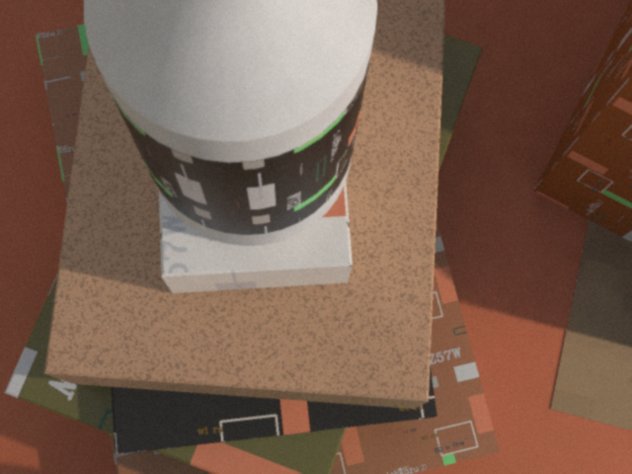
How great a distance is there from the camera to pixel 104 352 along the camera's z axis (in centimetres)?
32.4

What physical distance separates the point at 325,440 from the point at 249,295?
2.98 inches

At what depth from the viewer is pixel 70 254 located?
332mm

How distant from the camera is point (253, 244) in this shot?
30.1 cm

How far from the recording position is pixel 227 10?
0.185 meters

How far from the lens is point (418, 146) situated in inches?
13.52

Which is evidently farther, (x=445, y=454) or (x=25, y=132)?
(x=25, y=132)

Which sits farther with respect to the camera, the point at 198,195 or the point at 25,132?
the point at 25,132

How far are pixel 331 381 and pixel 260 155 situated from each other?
12.7cm

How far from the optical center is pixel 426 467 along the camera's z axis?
40.7cm

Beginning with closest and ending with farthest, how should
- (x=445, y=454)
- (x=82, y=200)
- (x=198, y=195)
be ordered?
(x=198, y=195) → (x=82, y=200) → (x=445, y=454)

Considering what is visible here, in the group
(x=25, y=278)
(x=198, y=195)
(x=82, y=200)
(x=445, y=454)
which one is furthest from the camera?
(x=25, y=278)

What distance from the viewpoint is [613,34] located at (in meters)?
0.481

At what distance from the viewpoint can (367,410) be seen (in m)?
0.364

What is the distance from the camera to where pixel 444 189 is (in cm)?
46.3

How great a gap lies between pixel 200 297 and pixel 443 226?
16.6cm

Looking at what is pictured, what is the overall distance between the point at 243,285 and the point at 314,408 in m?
0.067

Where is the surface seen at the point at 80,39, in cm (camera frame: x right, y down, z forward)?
(-10.9, -9.2, 44.8)

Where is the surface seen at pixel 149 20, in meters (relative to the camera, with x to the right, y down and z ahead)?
(-0.033, -0.043, 0.192)

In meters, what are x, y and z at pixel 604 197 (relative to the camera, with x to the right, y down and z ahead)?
(0.127, -0.018, 0.427)

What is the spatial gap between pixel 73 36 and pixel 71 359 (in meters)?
0.186

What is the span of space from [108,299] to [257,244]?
6.2cm
